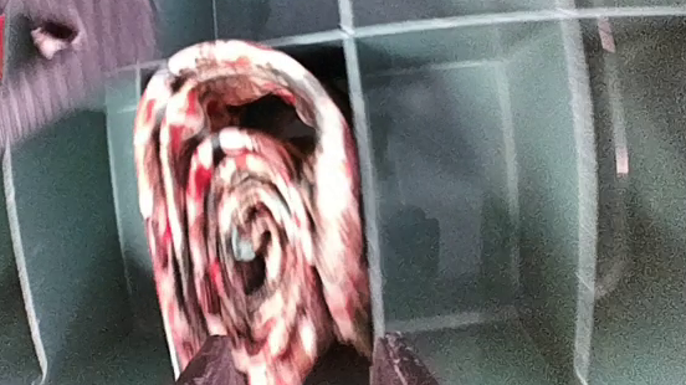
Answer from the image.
Within 0.01 m, is the end effector aimed at the fabric @ <250, 211>?
(A) Yes
(B) No
(B) No

Robot self-check: advance 0.07 m in gripper direction; still short of the fabric @ <250, 211>?
(A) No
(B) Yes
(A) No

